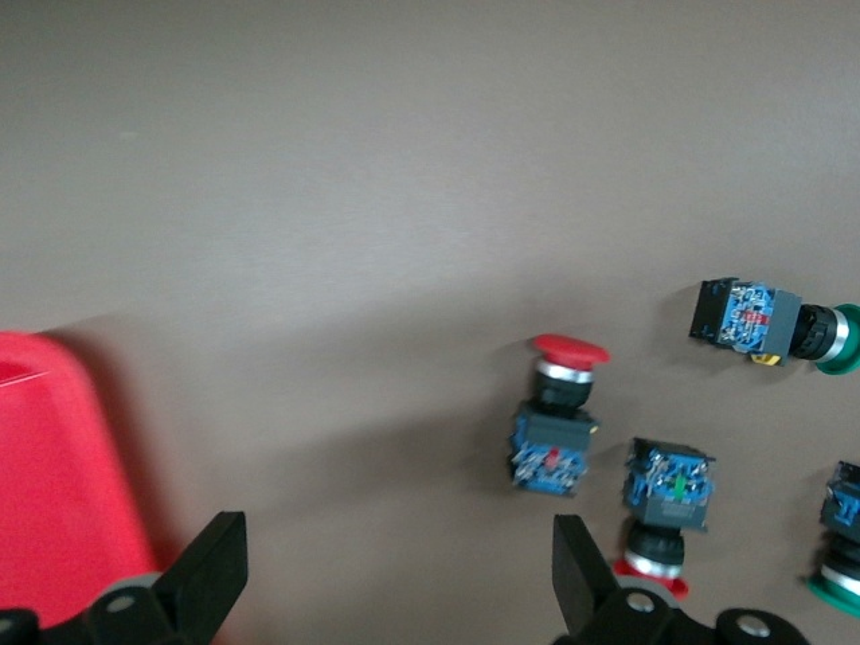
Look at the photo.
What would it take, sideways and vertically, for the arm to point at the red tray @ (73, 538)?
left 0.184 m, down 0.060 m
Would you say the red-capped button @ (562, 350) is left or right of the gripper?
right
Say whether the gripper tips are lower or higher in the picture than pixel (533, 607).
higher
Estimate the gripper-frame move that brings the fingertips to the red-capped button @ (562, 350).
right 0.073 m, up 0.043 m, forward 0.096 m
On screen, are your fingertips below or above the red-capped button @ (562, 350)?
below
